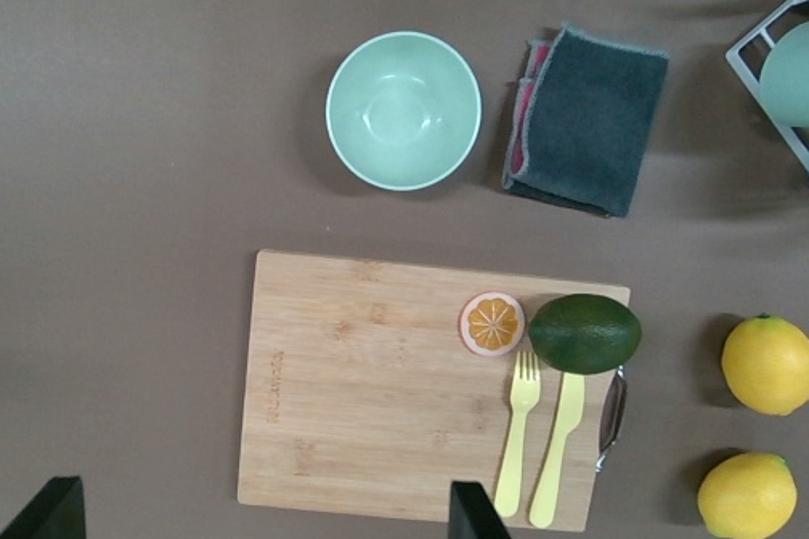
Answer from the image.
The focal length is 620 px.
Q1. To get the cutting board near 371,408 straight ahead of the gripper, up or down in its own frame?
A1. In the gripper's frame, pointing straight at the cutting board near 371,408 requires the gripper to move down.

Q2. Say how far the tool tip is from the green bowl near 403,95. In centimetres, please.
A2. Distance from the claw tips to the green bowl near 403,95 is estimated at 41.1 centimetres.

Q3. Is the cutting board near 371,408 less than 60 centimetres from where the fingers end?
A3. Yes.

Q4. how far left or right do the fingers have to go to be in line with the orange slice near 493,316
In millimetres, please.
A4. The lateral move that lines the hand up with the orange slice near 493,316 is 170 millimetres right.

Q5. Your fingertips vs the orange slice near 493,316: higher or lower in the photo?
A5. The fingertips are lower in the photo.

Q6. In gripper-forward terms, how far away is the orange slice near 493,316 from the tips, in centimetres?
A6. The approach depth from the fingertips to the orange slice near 493,316 is about 37.4 centimetres.

